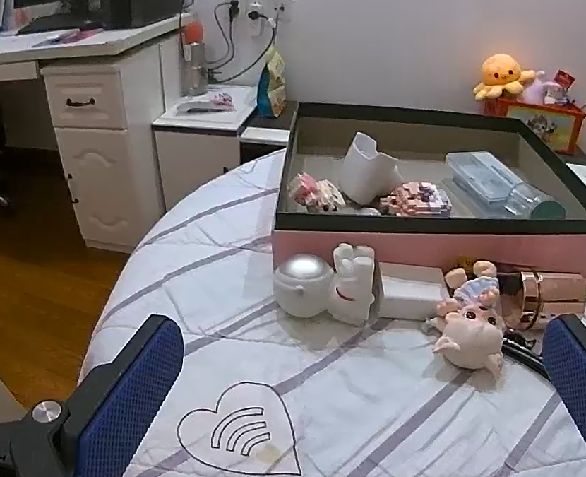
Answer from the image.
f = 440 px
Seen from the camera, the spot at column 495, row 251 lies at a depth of 30 cm.
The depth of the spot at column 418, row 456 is 21 cm.
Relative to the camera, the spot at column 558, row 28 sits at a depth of 120 cm.
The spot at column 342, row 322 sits 29 cm from the camera.
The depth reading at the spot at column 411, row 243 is 30 cm.
